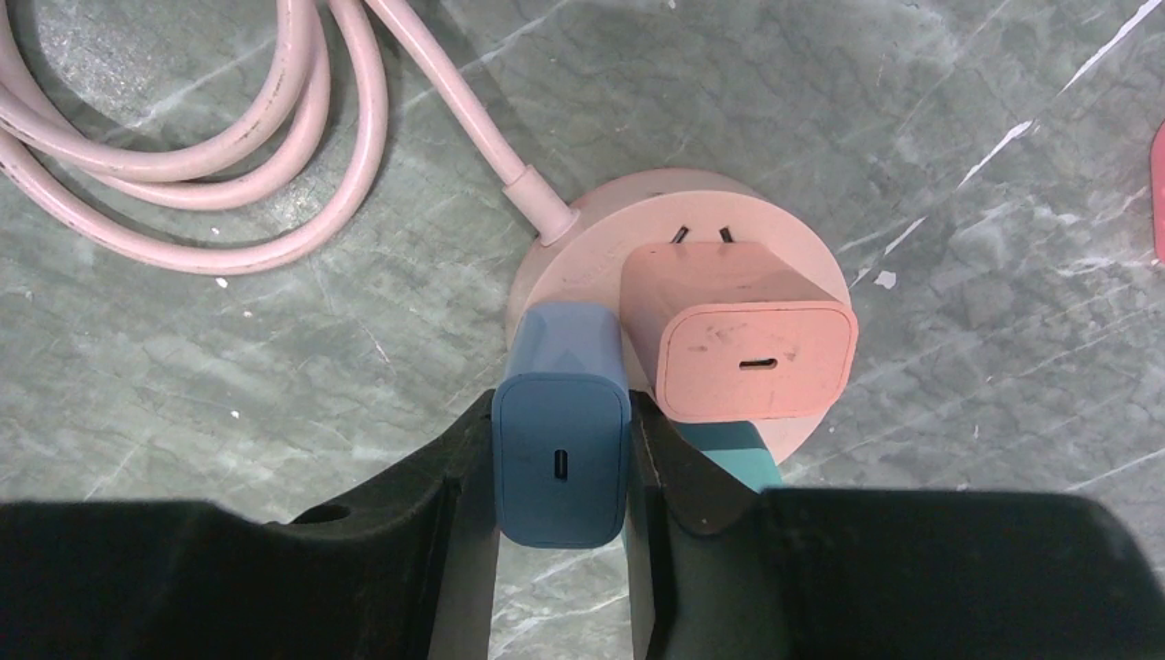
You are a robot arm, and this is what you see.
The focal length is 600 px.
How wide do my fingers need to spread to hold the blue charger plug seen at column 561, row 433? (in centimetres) 2.7 centimetres.
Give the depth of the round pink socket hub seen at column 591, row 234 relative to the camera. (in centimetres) 15.1 centimetres.
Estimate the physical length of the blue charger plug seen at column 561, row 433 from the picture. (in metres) 0.056 metres.
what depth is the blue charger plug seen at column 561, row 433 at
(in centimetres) 11.8 centimetres.
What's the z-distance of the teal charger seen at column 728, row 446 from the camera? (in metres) 0.141 metres.
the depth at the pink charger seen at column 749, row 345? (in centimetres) 12.5 centimetres.
